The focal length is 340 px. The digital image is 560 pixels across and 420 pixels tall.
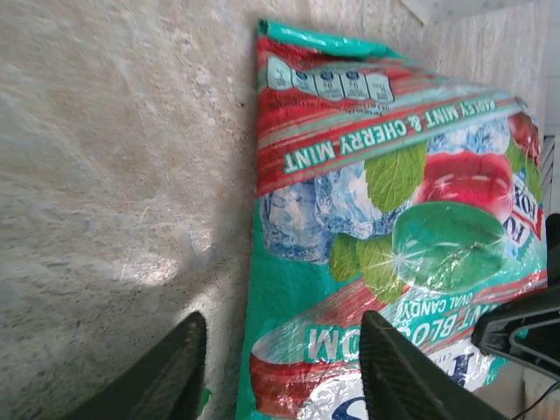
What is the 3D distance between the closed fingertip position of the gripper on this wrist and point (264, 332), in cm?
0.8

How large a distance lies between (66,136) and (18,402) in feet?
0.196

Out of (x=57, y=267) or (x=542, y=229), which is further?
(x=542, y=229)

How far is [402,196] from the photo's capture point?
4.12 inches

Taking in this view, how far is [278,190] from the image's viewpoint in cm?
9.5

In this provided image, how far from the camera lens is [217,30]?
3.79 inches

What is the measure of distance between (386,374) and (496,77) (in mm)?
292

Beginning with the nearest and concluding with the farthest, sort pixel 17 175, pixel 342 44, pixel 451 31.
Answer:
pixel 17 175, pixel 342 44, pixel 451 31

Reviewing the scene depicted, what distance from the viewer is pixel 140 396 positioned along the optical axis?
56 millimetres

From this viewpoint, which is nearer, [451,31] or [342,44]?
[342,44]

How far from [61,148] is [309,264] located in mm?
67

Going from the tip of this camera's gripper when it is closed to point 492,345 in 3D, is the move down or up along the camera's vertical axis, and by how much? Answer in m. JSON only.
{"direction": "down", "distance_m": 0.021}

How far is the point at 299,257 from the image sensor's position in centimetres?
9.6

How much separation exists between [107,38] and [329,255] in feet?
0.253

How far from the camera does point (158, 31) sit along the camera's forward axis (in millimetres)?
85

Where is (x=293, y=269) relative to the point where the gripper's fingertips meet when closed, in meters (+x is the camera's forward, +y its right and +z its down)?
(0.002, 0.003, -0.016)

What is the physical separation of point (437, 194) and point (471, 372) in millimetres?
88

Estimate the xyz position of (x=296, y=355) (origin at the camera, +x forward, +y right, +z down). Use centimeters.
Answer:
(10.0, 0.5, 4.2)

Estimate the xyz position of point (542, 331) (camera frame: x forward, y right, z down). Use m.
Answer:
(0.147, 0.114, 0.052)

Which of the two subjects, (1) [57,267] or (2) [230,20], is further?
(2) [230,20]

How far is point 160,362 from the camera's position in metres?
0.066

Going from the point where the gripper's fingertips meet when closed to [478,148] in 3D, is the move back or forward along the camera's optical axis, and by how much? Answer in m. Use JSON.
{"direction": "forward", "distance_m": 0.021}

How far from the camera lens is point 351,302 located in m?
0.101

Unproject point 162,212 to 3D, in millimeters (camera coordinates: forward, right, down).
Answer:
(92, -31, 0)

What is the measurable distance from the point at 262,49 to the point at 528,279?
0.130m

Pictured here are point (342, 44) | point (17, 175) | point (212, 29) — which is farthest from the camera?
point (342, 44)

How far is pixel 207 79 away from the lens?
96 mm
